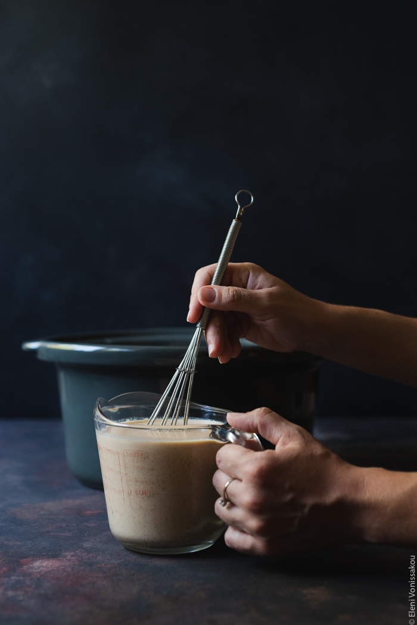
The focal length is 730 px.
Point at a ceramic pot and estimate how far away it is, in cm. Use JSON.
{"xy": [155, 371], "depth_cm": 71.4}
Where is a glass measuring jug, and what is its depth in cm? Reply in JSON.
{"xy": [162, 473], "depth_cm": 56.0}
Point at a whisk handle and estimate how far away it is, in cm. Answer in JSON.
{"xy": [222, 267], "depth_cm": 67.1}
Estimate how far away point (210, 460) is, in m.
0.57
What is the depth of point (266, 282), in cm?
72.8
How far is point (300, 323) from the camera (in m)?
0.74
